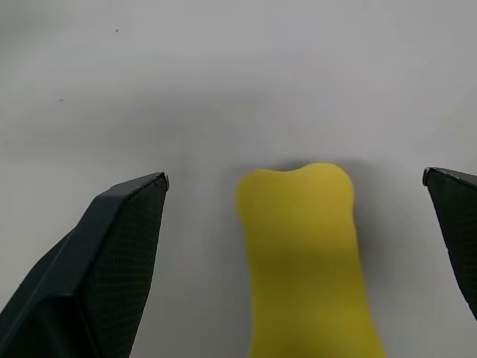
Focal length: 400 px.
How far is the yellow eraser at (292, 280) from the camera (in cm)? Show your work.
True span ≈ 3.1 cm
Endpoints: (250, 283), (364, 275)
Apparent span = √((364 - 250)² + (283 - 275)²) = 114 px
Depth = focal length × true span / apparent span = 400 × 3.1 / 114 = 10.9 cm
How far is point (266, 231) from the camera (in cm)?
10.8
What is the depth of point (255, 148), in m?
0.14
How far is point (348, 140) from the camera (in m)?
0.14
